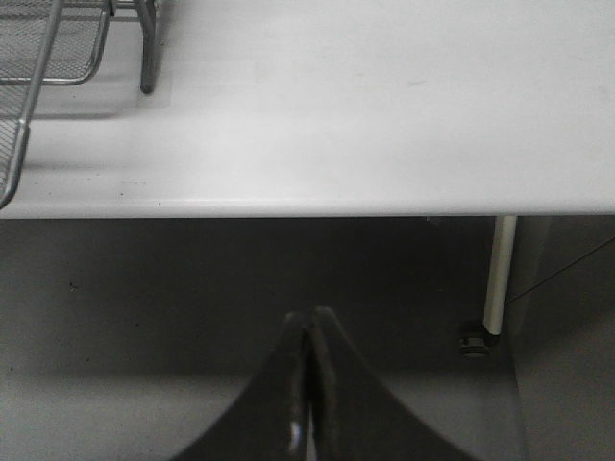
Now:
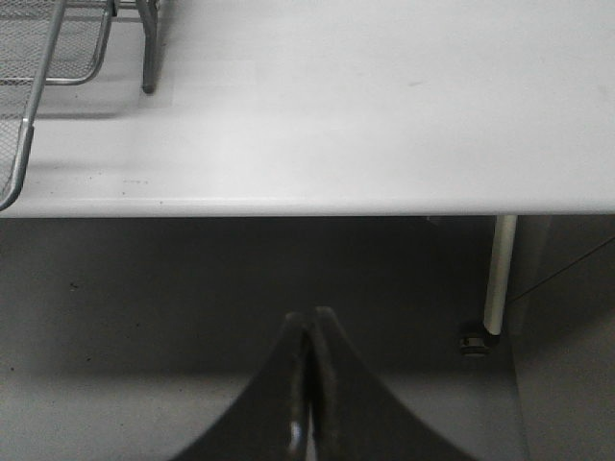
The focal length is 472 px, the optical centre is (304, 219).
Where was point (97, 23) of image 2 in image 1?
[95, 23]
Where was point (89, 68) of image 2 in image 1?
[87, 68]
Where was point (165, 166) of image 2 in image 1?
[164, 167]
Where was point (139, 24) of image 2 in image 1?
[138, 24]
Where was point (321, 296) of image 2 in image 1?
[321, 296]
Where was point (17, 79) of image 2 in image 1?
[14, 79]
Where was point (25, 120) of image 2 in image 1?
[21, 121]
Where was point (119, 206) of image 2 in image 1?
[117, 207]
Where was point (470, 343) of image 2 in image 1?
[470, 343]
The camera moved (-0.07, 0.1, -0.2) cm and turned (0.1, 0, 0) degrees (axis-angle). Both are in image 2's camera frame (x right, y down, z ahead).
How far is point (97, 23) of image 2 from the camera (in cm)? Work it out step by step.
In image 1: (95, 23)
Lens distortion: small
Corrected for the turn = (95, 23) rotated by (-0.1, 0, 0) degrees = (95, 24)
Parallax in x = 95 - 97 = -2 px, too small to triangulate
Depth ≈ 45.1 cm
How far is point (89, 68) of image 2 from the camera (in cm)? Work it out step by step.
In image 1: (87, 68)
Lens distortion: small
Corrected for the turn = (87, 68) rotated by (-0.1, 0, 0) degrees = (87, 69)
Parallax in x = 87 - 89 = -2 px, too small to triangulate
Depth ≈ 37.9 cm
